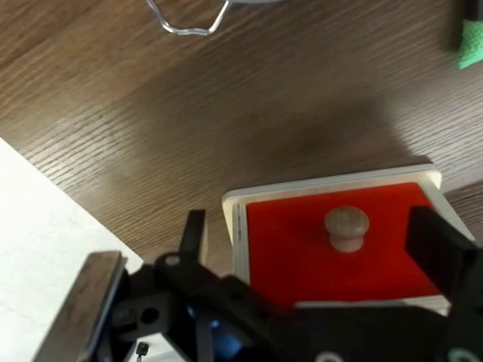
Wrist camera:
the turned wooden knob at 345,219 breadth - 2 cm
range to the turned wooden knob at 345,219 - 20 cm
